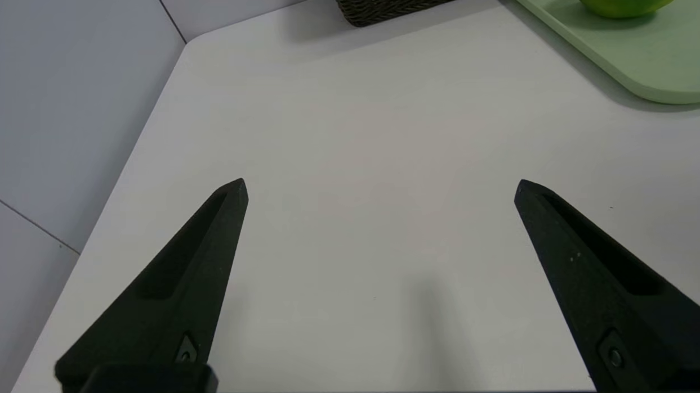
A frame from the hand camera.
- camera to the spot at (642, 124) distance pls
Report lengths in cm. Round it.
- 23 centimeters
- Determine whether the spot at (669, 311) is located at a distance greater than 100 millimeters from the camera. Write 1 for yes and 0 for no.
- 0
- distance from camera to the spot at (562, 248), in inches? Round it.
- 4 inches
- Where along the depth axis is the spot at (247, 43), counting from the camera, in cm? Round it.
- 50 centimeters
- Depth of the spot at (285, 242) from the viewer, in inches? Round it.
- 10 inches
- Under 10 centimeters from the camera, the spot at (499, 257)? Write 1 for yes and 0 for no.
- 0
